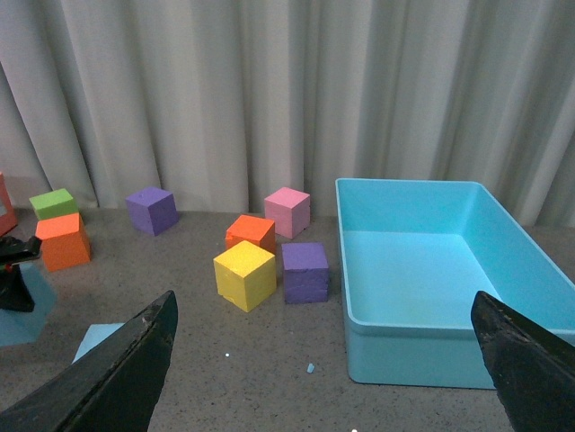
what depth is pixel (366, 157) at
67.2 cm
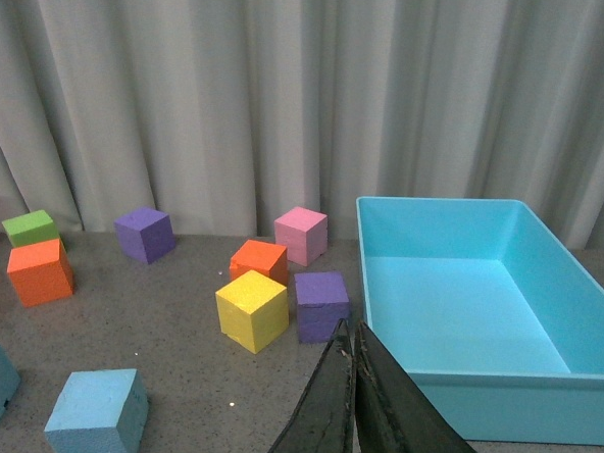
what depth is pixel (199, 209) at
69.4 cm
